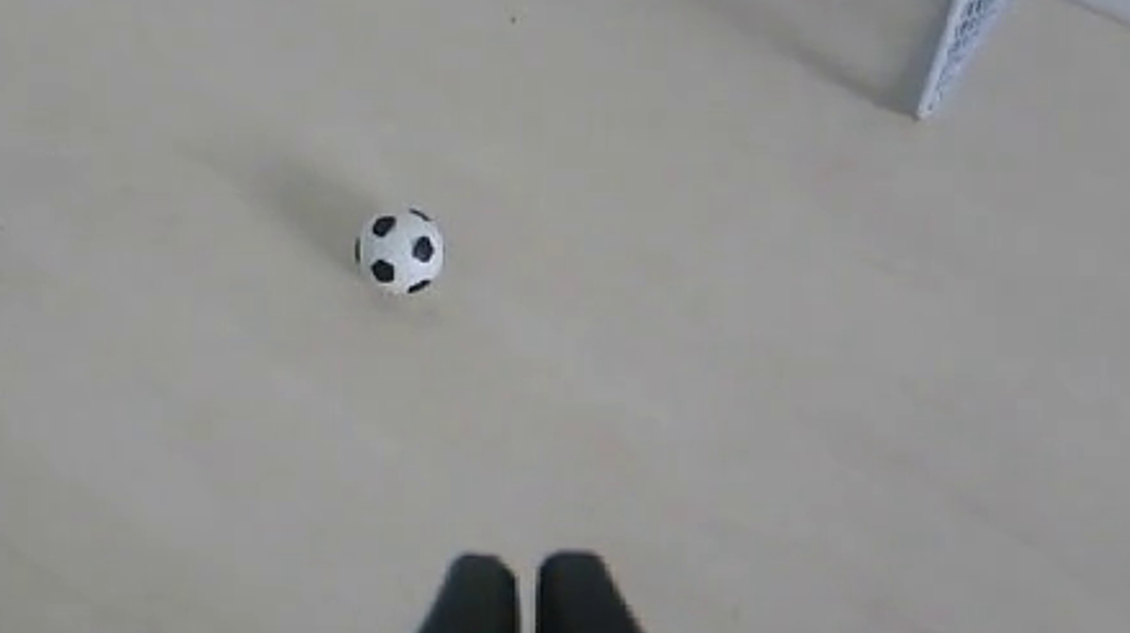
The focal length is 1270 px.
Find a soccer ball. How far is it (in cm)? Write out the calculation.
Position in the image: (397, 248)
Edge pixels: (371, 220), (431, 280)
Size in the image = √((431 - 371)² + (280 - 220)²) = 85 px
Physical size ≈ 3.4 cm
Depth = focal length · physical size / size in the image = 1270 · 3.4 / 85 = 50.8 cm
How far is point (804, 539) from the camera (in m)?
0.465
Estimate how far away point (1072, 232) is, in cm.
52.0
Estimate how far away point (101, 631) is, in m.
0.467
